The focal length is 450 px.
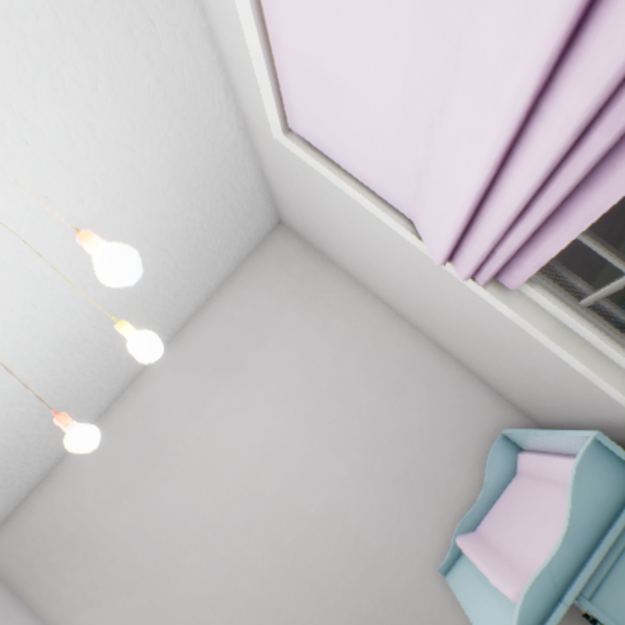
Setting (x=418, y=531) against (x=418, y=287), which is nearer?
(x=418, y=287)

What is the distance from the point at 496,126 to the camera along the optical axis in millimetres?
750

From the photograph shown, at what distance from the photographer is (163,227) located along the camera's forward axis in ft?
5.56

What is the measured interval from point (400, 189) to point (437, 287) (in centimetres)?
44

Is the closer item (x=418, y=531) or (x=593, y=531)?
(x=593, y=531)

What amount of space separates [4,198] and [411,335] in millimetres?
1649

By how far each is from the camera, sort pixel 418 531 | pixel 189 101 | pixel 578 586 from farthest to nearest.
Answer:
pixel 418 531
pixel 189 101
pixel 578 586

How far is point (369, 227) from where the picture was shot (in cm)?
160

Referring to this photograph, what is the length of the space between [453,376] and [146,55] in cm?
172

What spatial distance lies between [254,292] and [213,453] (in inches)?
32.2

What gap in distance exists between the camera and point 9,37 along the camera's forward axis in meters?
0.96

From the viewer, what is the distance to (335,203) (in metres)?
1.66

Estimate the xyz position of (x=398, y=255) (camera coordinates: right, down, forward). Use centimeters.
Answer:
(32, -20, 161)

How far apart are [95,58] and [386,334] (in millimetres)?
1552

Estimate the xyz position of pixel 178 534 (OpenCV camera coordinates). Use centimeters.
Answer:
(-61, 104, 208)

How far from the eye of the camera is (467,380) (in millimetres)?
2120

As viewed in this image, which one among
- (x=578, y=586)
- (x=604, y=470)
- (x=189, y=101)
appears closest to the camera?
(x=578, y=586)

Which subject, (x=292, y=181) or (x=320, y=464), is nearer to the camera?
(x=292, y=181)

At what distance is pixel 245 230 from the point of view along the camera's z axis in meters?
2.18

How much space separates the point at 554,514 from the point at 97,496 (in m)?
1.98

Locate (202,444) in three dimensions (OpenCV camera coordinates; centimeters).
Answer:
(-52, 64, 217)

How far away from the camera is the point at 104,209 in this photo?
1.42 metres

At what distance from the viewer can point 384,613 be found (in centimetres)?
189
